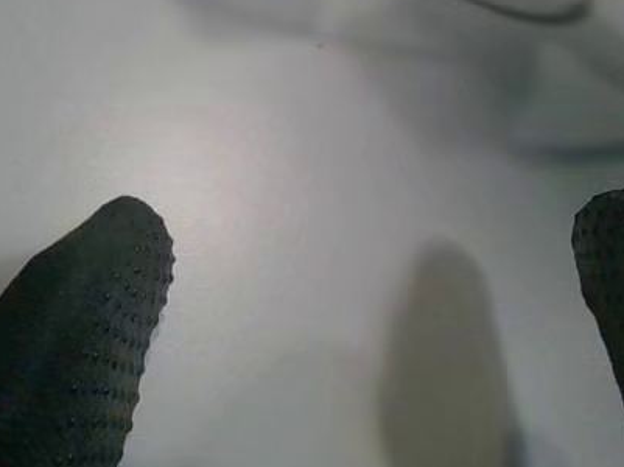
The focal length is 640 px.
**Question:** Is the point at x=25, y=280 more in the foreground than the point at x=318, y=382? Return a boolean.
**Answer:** true

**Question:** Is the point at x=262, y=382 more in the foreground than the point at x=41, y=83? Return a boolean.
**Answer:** true

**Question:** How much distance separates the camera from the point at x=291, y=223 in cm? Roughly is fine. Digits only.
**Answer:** 12

